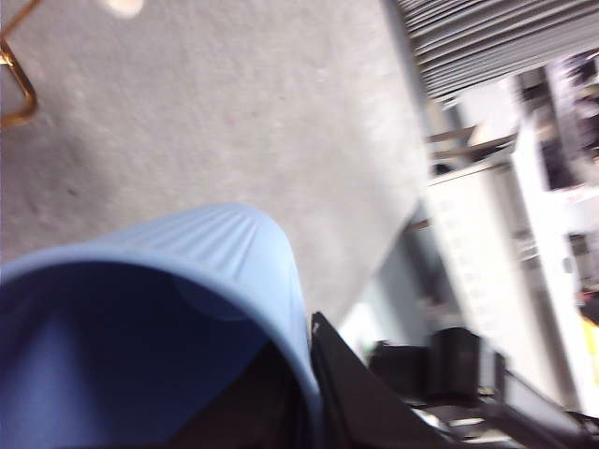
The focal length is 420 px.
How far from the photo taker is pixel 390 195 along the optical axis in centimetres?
63.5

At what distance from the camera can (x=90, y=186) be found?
0.273 metres

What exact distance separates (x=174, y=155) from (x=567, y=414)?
1.413ft

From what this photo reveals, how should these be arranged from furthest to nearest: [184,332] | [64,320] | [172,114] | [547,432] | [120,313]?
1. [547,432]
2. [172,114]
3. [184,332]
4. [120,313]
5. [64,320]

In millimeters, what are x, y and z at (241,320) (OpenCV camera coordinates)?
(-27, 40, 177)

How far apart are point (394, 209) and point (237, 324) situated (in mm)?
493

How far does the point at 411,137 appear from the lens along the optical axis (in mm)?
738

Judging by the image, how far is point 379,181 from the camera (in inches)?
24.13

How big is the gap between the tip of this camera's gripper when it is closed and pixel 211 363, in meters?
0.054

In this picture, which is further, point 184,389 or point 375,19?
point 375,19

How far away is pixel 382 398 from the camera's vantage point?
0.078 meters

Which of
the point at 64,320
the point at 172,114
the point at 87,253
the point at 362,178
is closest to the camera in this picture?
the point at 87,253

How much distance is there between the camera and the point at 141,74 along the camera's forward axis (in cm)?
31.6

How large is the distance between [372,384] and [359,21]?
649 mm

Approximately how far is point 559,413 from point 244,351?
37.8 centimetres

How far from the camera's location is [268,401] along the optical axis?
0.257 feet

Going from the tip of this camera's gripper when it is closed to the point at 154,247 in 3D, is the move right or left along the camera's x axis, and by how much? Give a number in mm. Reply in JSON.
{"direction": "left", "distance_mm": 31}

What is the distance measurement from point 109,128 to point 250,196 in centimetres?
13.5

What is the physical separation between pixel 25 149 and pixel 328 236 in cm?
30.9

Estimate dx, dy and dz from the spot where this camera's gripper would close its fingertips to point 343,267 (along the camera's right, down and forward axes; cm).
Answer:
(4.2, 2.0, 37.7)

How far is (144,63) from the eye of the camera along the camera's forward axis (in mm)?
320

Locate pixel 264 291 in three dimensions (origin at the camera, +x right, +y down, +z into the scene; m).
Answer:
(-0.009, 0.014, 0.090)

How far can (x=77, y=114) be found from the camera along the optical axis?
273mm

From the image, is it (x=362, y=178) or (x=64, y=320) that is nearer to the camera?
(x=64, y=320)

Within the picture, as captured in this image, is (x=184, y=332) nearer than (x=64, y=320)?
No

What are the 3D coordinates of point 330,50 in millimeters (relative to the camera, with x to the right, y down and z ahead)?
(32, -226, 553)

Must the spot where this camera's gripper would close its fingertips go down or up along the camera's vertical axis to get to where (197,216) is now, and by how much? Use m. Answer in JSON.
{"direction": "up", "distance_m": 0.032}
